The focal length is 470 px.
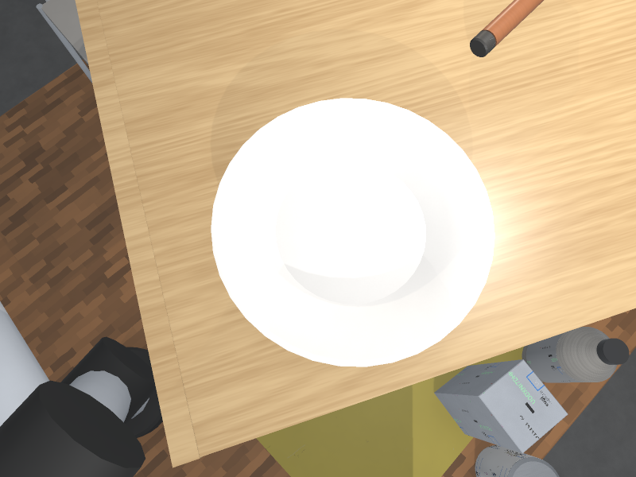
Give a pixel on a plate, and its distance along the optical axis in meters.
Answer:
(352, 232), 0.275 meters

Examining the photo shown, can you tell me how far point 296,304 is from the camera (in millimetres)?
256

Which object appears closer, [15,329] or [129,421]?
[15,329]

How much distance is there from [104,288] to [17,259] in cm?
15.2

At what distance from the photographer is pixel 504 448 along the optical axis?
635 millimetres

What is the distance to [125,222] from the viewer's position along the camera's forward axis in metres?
0.279

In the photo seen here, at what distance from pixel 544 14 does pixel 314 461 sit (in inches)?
23.75

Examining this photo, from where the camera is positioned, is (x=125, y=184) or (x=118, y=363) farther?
(x=118, y=363)

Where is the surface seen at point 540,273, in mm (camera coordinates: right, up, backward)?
(129, -21, -273)

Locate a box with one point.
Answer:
(502, 404)

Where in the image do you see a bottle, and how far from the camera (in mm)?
(575,356), 579 mm

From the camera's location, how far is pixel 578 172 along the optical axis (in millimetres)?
292

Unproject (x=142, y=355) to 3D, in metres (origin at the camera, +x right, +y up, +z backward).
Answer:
(-0.252, -0.168, -0.674)

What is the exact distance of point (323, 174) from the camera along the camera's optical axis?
0.286m

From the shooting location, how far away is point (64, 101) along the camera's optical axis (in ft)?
2.745

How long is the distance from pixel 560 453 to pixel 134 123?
1.448m

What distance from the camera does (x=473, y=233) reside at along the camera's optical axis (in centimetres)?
26.3

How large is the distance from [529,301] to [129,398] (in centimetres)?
47.7

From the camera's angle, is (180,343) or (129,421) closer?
(180,343)

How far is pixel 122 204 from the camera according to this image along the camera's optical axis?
0.927 feet
